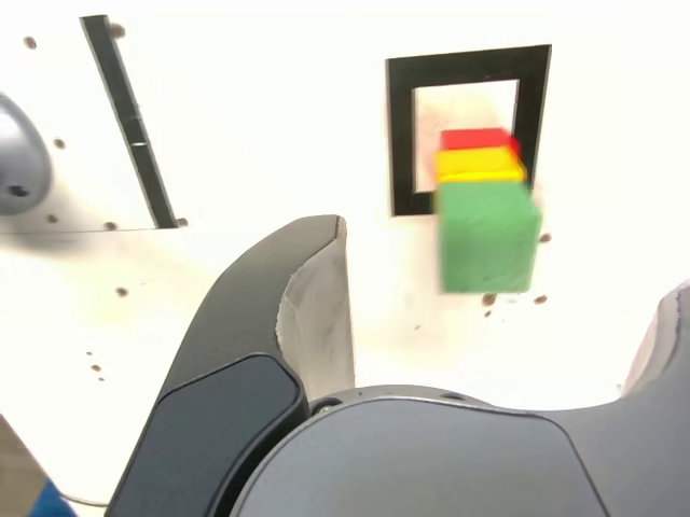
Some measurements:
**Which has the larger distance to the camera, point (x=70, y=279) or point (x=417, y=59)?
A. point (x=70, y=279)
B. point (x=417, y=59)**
A.

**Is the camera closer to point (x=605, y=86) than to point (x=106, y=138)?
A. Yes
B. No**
A.

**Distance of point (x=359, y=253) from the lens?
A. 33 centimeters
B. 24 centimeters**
A.

